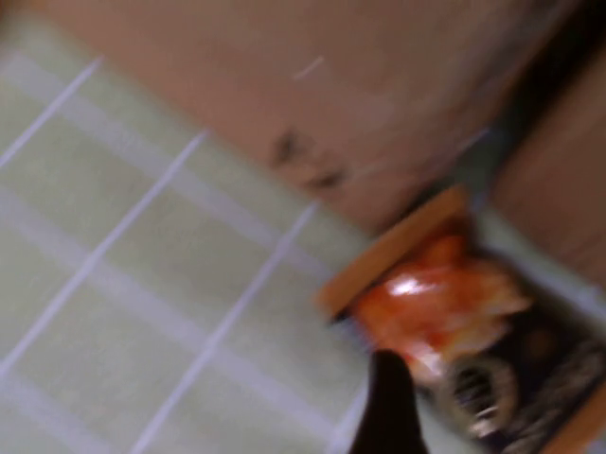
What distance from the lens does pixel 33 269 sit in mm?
189

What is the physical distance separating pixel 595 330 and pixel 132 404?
0.147 metres

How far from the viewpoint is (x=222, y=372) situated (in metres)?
0.182

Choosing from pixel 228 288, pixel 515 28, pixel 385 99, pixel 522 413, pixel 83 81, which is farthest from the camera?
pixel 83 81

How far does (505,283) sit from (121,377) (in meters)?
0.125

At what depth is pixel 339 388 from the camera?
0.602 ft

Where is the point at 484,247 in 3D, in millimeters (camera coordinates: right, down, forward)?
(64, 3, 202)

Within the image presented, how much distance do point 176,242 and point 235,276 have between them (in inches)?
0.92

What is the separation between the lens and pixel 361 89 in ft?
0.471

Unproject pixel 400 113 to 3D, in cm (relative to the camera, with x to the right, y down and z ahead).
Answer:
(2.4, -3.1, 14.2)

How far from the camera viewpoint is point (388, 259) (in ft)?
0.614

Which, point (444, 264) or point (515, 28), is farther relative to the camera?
point (444, 264)

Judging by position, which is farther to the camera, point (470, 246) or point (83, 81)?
point (83, 81)

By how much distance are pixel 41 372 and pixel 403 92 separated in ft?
0.442

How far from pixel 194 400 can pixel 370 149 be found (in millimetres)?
93

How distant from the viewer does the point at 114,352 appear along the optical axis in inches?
7.14

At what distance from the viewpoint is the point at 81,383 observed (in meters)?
0.177

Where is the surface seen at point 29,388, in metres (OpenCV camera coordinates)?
(-0.082, 0.045, 0.175)

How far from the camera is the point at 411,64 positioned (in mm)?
127

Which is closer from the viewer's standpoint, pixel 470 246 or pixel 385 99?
pixel 385 99

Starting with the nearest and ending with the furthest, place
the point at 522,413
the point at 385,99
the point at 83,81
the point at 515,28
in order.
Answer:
the point at 515,28
the point at 385,99
the point at 522,413
the point at 83,81

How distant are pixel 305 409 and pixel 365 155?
0.265 ft

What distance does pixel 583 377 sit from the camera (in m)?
0.178
